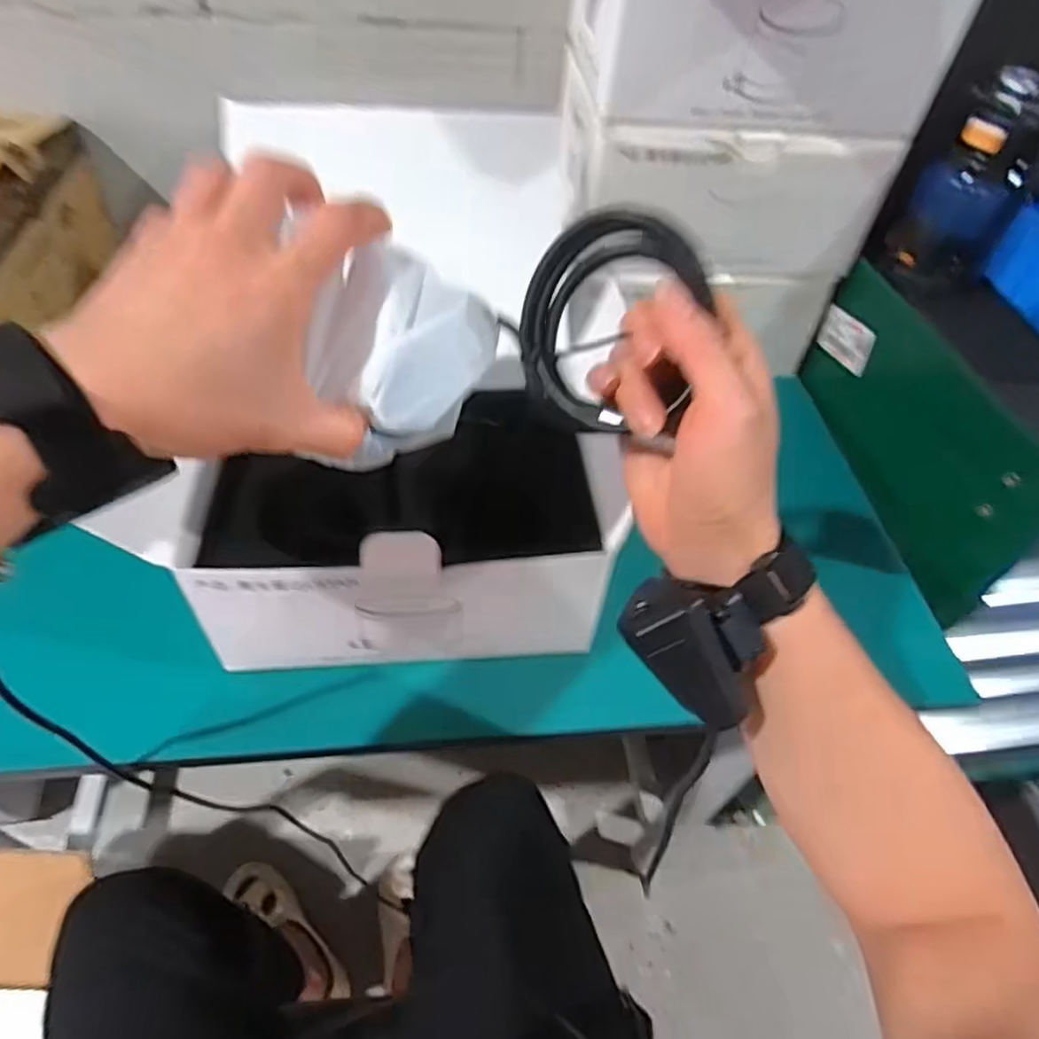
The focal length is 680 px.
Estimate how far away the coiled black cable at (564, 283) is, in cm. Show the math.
Endpoints: (614, 207), (615, 435)
Actual size ≈ 10.0 cm
Size in pixels = √((615 − 614)² + (435 − 207)²) = 228 px
Depth = focal length × actual size ÷ size in pixels = 680 × 10.0 ÷ 228 = 29.8 cm
